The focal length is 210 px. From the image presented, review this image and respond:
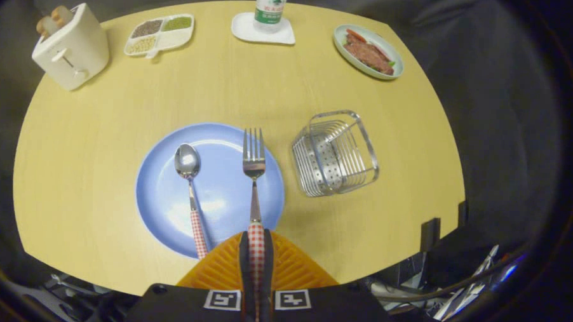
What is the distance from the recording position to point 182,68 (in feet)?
1.058

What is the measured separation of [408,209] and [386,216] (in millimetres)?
61

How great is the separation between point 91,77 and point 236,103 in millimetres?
355

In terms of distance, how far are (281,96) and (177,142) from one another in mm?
200

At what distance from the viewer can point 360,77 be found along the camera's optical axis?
16.58 inches

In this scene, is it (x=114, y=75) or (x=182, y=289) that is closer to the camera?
(x=182, y=289)

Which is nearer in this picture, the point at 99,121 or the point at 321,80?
the point at 99,121

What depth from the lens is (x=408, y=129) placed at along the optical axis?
15.92 inches

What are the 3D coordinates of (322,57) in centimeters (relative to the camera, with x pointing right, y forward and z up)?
(8.9, 41.2, 26.5)

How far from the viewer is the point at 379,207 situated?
33.0cm

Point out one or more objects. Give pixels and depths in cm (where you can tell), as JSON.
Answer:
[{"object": "fork", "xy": [254, 170]}, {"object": "wire cutlery holder", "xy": [335, 152]}, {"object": "blue plate", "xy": [211, 183], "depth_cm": 27.8}]

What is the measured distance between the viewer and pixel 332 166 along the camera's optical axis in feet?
1.074

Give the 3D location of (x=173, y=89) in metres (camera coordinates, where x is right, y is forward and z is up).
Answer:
(-0.196, 0.308, 0.146)

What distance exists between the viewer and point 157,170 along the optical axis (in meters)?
0.257

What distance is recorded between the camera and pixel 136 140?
0.270 meters

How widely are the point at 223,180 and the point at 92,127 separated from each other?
0.919 ft

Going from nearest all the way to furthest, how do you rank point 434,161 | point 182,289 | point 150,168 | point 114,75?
point 182,289, point 150,168, point 114,75, point 434,161

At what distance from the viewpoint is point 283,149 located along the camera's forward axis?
326mm
